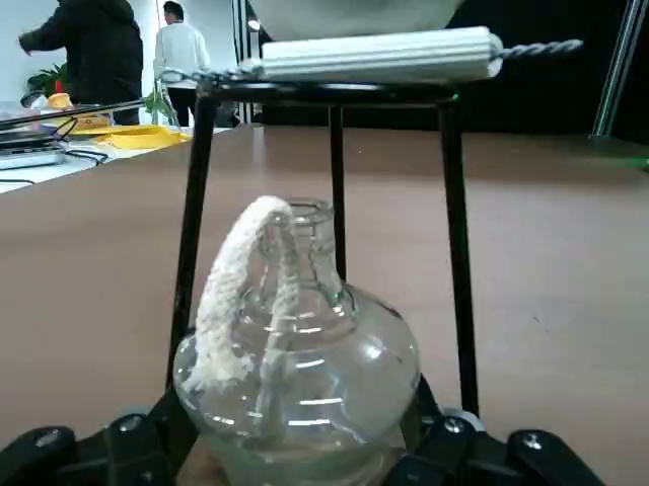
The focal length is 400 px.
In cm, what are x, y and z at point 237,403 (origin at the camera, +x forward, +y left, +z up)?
(11.1, 2.5, -4.4)

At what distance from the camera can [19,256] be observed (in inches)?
11.89

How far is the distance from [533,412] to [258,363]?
12.3 cm

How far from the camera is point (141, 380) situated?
0.177 meters

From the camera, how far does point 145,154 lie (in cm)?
74.6

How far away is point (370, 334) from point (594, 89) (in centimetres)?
144.5

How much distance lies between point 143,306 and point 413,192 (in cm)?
36.7

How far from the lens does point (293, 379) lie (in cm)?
11.5

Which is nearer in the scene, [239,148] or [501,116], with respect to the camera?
[239,148]

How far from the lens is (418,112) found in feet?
4.017

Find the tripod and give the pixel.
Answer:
(338, 201)

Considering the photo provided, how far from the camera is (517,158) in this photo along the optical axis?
78.4cm

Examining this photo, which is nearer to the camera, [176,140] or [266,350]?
[266,350]

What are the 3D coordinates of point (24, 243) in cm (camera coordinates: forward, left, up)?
(32.6, 25.2, 0.4)

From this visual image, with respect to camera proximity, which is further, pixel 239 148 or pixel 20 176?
pixel 239 148

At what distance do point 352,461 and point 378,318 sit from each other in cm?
4.5

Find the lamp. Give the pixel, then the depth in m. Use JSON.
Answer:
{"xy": [303, 375], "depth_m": 0.116}

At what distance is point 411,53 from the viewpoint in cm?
9.8

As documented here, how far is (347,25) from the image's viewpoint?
105 mm
